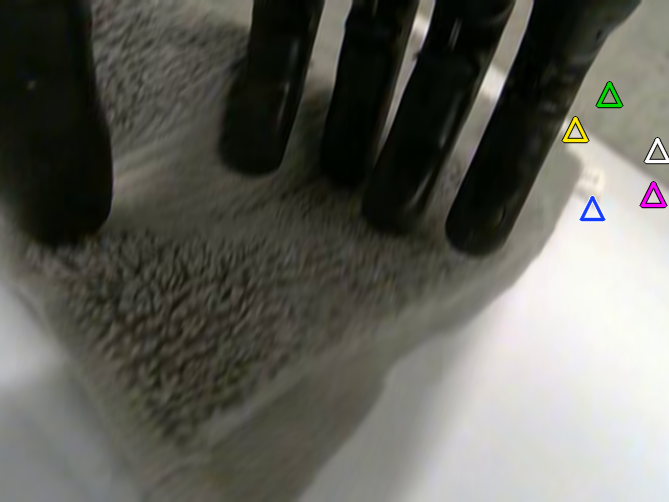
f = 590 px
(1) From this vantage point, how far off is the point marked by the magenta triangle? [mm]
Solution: Approximately 498 millimetres.
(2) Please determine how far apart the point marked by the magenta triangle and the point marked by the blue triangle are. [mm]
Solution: Approximately 115 millimetres.
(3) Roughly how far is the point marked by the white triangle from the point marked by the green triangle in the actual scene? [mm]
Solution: Approximately 64 millimetres.
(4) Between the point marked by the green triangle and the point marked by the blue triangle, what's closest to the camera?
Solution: The point marked by the blue triangle.
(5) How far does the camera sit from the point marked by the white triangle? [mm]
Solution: Approximately 522 millimetres.
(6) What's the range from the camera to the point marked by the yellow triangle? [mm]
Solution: Approximately 539 millimetres.
